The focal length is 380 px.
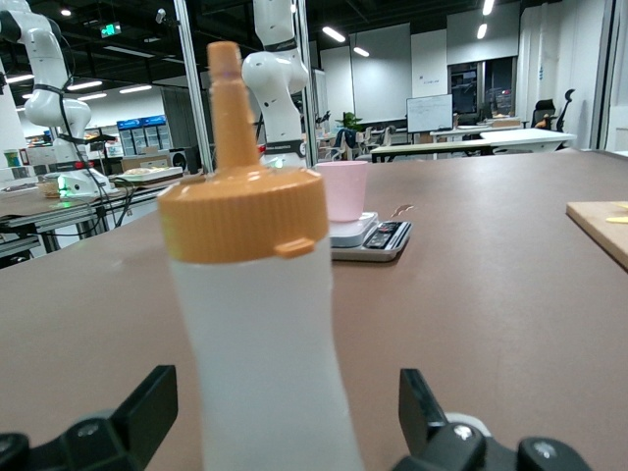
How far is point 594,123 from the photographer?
4.665 feet

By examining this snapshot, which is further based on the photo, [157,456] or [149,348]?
[149,348]

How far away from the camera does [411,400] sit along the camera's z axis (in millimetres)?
128

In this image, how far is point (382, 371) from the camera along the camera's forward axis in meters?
0.272

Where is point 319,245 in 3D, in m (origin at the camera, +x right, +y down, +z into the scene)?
(0.001, 0.002, 0.112)

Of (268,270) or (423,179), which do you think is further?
(423,179)

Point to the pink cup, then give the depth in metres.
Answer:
[342, 191], 0.537 metres

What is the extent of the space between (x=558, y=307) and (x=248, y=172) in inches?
13.26

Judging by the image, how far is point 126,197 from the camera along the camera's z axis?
1.569m

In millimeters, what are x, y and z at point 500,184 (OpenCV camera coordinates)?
(461, -131, 944)

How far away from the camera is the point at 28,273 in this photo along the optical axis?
588 mm

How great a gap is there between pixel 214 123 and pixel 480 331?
0.923 feet

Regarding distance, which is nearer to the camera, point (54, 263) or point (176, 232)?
point (176, 232)

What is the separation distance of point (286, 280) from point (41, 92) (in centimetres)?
176.8

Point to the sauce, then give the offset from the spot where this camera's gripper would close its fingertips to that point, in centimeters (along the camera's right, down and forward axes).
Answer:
(260, 324), offset (-0.5, -3.6, -5.8)

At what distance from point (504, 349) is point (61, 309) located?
0.462 meters

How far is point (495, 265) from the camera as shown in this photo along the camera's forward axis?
445 mm

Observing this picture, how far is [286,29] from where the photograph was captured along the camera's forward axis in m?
1.056

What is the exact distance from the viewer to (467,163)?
1.445 meters
